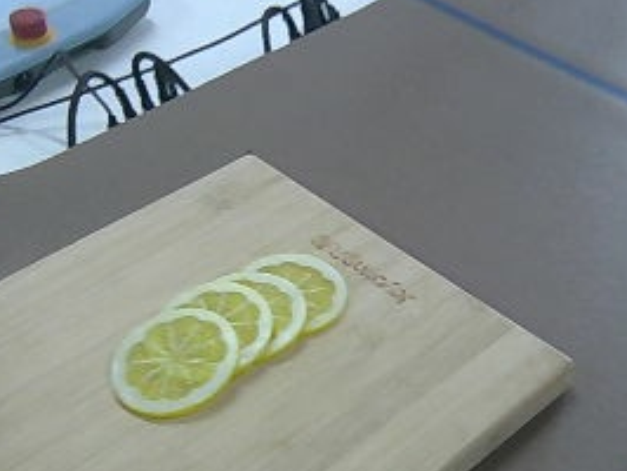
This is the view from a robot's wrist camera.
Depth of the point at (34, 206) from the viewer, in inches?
around 25.0 in
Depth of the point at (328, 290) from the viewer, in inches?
around 21.5 in
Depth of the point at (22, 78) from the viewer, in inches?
around 36.3 in
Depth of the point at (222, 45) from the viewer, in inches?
around 37.7 in
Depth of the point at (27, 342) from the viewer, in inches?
around 20.8 in
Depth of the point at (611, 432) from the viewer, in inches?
around 19.3 in
